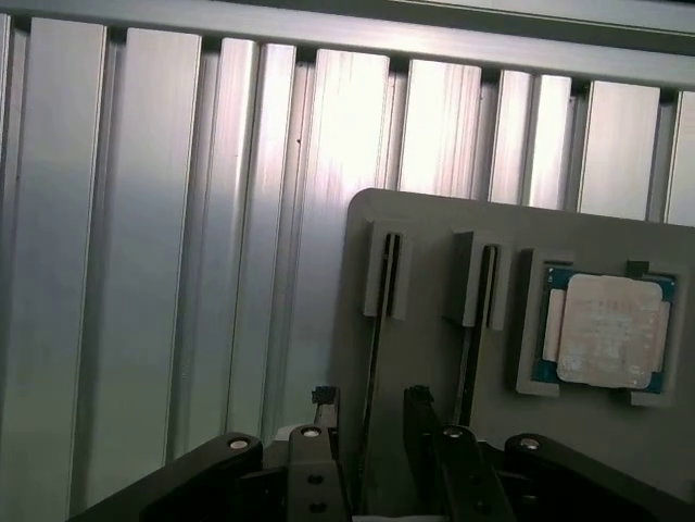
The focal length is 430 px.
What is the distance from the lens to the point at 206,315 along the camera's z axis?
0.180 meters

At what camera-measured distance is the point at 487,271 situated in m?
0.150

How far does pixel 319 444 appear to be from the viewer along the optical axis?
0.101 m

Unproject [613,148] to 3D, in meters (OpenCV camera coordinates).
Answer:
(0.115, -0.051, 0.183)

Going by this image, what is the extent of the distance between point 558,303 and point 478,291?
37 mm

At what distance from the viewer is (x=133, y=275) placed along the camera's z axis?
0.179 m

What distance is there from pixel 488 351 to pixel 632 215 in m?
0.087

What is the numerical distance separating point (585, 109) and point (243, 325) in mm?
175

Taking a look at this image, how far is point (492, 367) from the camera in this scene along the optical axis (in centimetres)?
17.7

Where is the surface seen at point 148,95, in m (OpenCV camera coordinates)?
(-0.083, -0.072, 0.178)

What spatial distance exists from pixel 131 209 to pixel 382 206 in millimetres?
105

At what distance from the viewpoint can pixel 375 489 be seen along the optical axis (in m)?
0.177

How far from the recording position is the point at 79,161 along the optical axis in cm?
17.7

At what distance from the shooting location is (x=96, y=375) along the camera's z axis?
0.586ft

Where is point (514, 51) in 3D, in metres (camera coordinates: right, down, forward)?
(0.071, -0.091, 0.180)

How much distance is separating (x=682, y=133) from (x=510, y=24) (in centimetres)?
8.9

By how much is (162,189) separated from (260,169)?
42 millimetres

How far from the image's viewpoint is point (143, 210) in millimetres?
178
